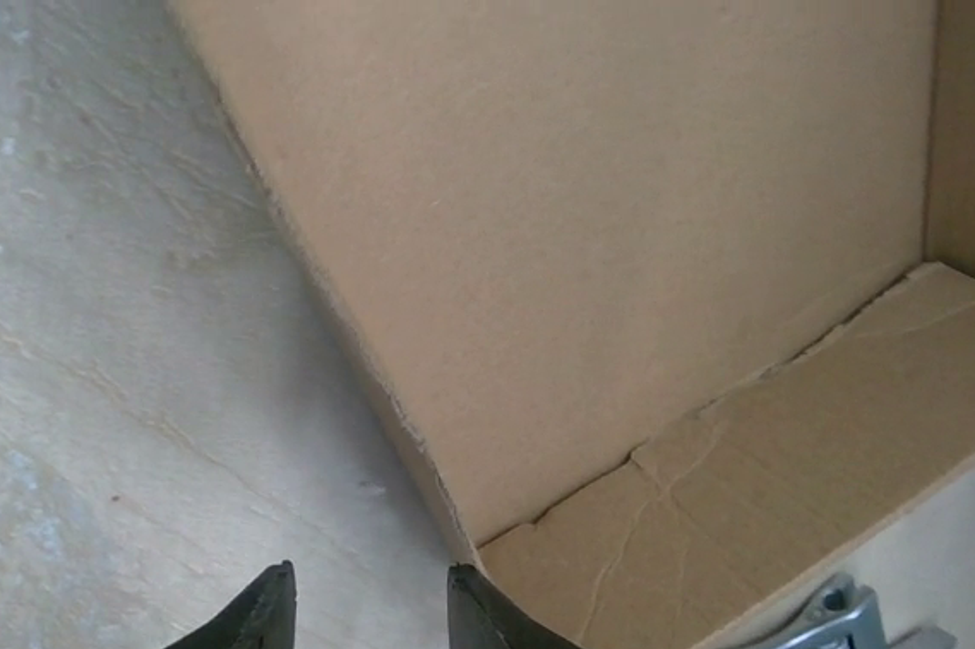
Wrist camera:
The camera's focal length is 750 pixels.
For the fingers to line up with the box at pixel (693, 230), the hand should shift 86 millimeters right.
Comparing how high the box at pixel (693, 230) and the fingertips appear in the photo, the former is higher.
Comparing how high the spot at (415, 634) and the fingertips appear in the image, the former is lower.
